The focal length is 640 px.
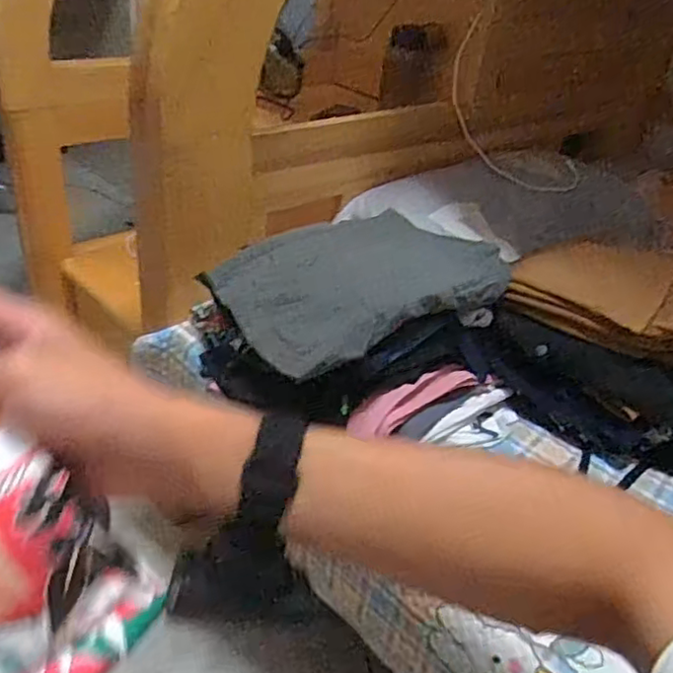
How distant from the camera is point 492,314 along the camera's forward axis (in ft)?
2.574

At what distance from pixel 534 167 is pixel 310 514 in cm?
127.1

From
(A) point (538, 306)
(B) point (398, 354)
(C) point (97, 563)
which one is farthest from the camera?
(A) point (538, 306)

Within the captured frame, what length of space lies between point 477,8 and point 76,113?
0.825m

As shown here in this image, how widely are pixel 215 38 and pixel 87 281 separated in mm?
679

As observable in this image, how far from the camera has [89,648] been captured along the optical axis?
306mm

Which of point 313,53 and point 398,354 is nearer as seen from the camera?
point 398,354

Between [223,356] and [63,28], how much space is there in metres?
0.809

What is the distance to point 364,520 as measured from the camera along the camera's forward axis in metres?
0.311

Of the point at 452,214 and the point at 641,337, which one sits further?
the point at 452,214

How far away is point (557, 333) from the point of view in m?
0.777

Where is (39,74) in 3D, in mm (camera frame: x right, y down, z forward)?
(-549, -485, 1184)

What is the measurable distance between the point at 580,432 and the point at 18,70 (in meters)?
1.133

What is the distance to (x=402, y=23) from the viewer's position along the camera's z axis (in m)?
1.425

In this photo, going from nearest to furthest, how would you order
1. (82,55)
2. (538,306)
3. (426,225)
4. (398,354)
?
1. (398,354)
2. (538,306)
3. (426,225)
4. (82,55)

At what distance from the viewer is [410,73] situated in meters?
1.428

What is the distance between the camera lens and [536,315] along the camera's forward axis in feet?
2.561

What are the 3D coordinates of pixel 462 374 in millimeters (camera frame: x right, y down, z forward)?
(152, 46, 772)

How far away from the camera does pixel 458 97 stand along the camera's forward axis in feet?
4.505

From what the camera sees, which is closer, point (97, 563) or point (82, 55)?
point (97, 563)

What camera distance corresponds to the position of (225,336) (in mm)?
781

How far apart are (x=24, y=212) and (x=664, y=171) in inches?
53.37

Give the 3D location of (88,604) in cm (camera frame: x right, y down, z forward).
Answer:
(-11.7, 12.6, 30.1)
